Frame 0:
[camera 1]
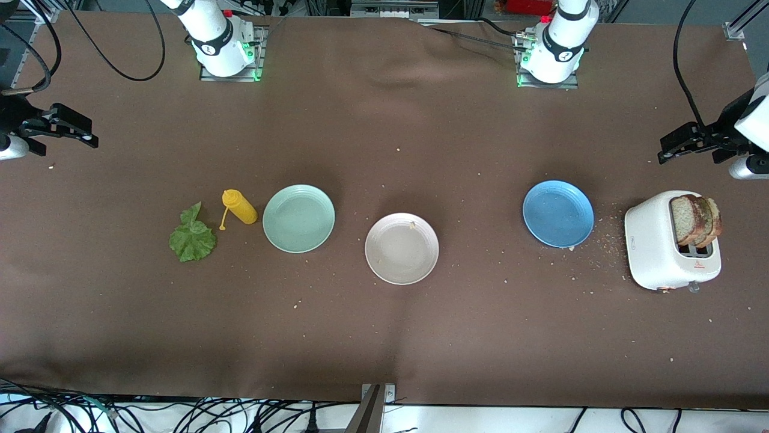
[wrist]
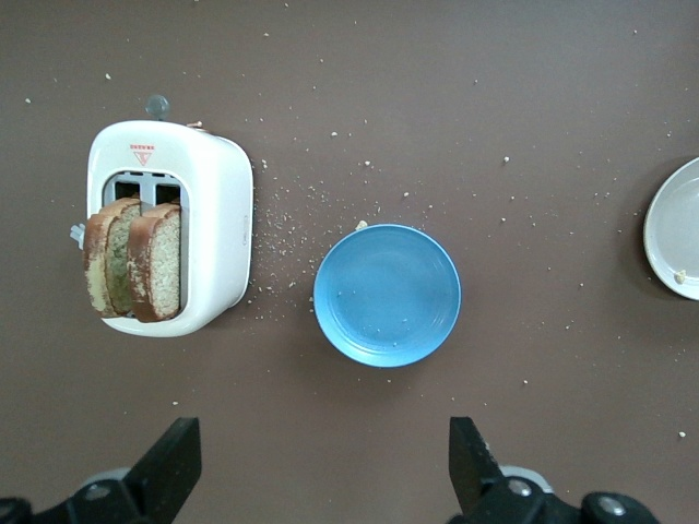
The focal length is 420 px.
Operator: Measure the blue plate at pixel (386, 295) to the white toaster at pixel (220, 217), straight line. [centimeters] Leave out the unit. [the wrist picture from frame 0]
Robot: 24.9
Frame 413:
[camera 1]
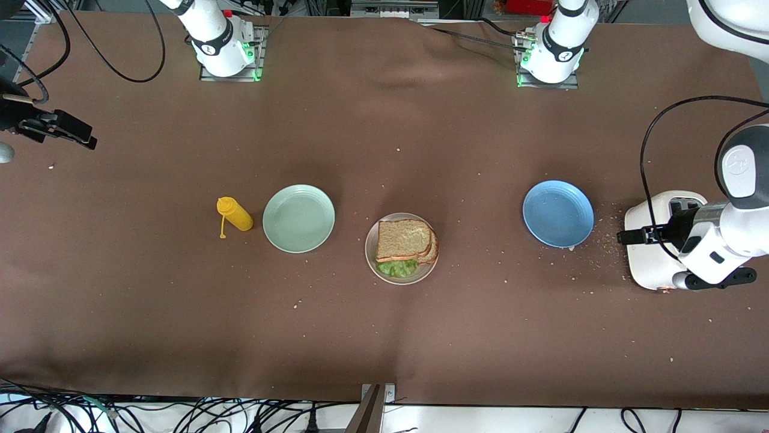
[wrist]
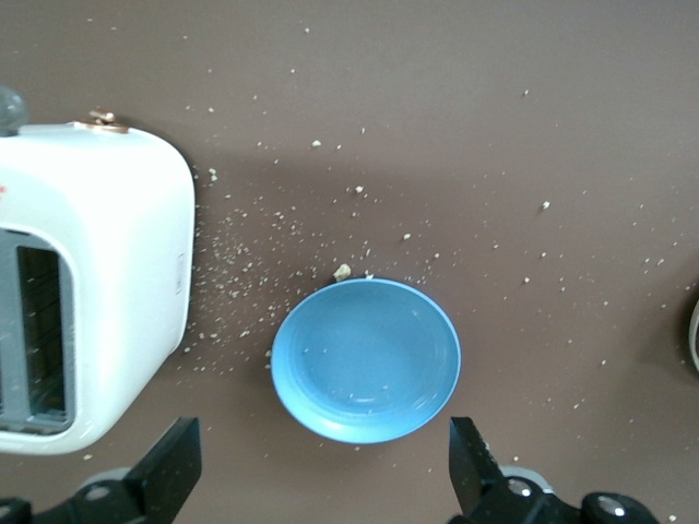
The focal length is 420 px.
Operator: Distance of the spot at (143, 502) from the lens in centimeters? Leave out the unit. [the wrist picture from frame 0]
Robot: 11.0
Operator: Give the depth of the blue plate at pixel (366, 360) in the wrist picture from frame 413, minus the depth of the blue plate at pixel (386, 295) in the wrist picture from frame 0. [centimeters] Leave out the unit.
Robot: -12.5
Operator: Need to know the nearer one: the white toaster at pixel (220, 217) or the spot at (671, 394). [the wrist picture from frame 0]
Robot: white toaster at pixel (220, 217)
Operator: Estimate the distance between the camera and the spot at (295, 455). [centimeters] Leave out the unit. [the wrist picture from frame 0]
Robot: 63.3
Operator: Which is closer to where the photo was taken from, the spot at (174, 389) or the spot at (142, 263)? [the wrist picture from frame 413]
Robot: spot at (142, 263)
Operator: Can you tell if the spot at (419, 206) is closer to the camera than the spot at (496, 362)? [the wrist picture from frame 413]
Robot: Yes
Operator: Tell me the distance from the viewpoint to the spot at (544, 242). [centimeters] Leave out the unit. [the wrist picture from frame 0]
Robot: 57.3
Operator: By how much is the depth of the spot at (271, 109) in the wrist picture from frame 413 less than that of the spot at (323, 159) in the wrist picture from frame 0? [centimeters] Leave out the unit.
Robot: 18.5
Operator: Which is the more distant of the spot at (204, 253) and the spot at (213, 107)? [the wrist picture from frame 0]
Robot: spot at (213, 107)
